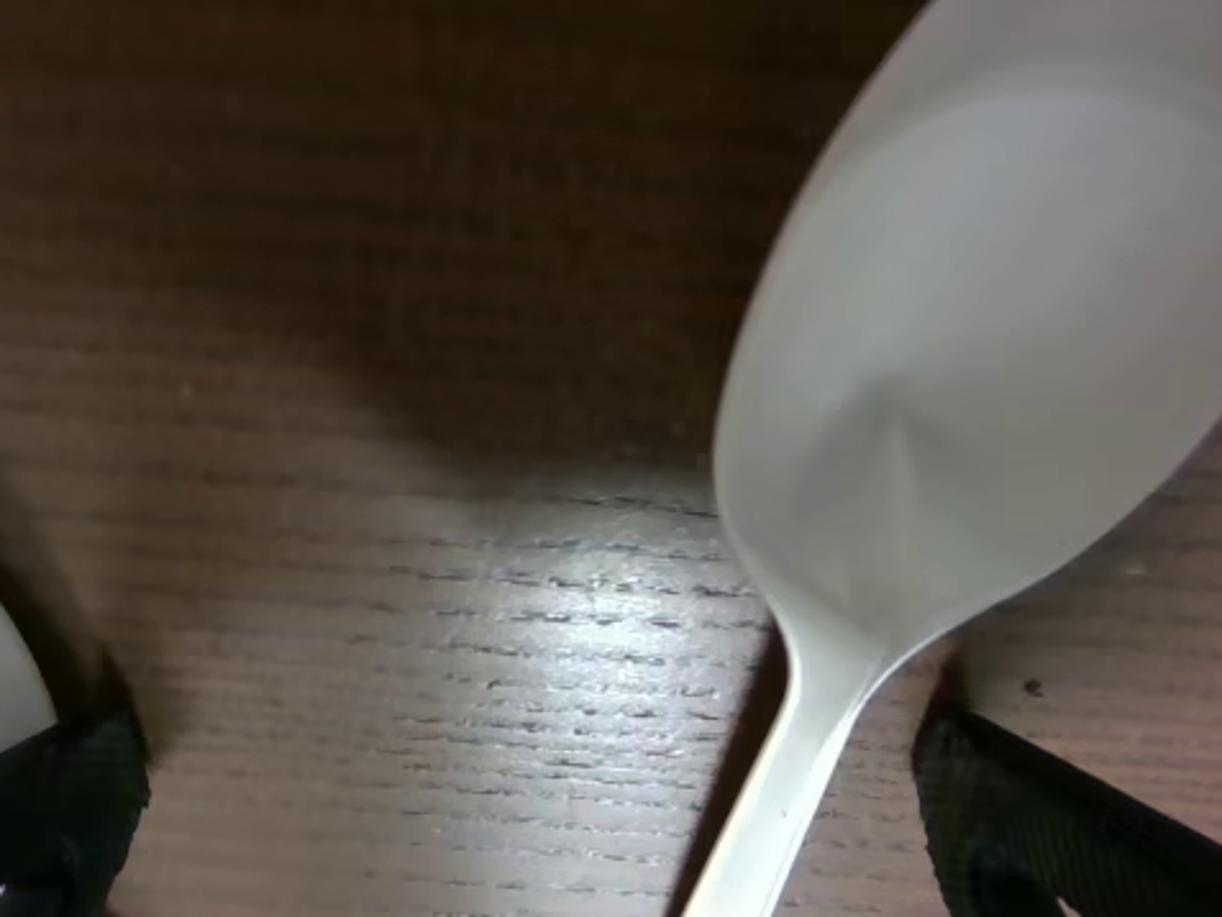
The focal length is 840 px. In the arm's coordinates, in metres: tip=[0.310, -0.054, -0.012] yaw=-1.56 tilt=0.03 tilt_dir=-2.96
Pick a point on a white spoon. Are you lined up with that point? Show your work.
White spoon: at (1043, 265)
Spot straight below the gripper: (509, 754)
Error right in the picture ≈ 0.038 m
Error up in the picture ≈ 0.060 m
Picture right, in the arm's axes = (cos(yaw), sin(yaw)) = (cos(-1.56), sin(-1.56)) = (0.011, -1.000)
Picture up, in the arm's axes = (-sin(yaw), cos(yaw)) = (1.000, 0.011)
Move = error right * picture right + error up * picture up = 0.038 * (0.011, -1.000) + 0.060 * (1.000, 0.011) = (0.060, -0.037) m
Goal = tip + move = (0.310, -0.054) + (0.060, -0.037) = (0.370, -0.091) m
Distance to move = sqrt(0.060^2 + (-0.037)^2) = 0.070 m
Lined up (within 0.02 m)? 0.070 >= 0.02, so no
